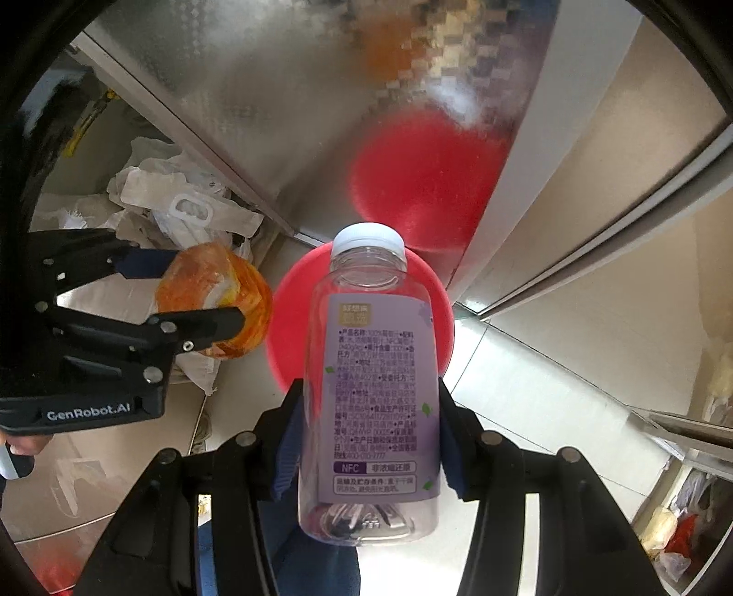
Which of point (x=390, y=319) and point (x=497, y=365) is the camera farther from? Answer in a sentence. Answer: My answer is point (x=497, y=365).
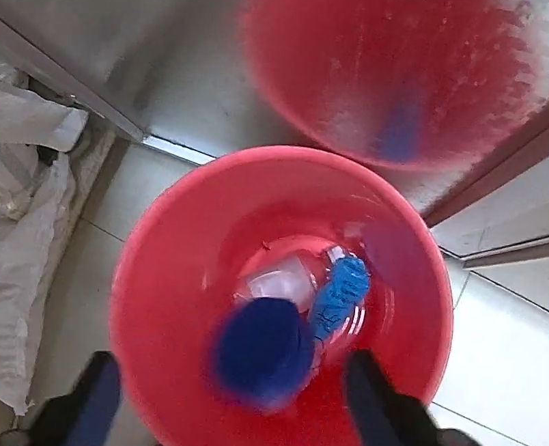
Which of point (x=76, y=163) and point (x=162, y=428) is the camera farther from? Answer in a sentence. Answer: My answer is point (x=76, y=163).
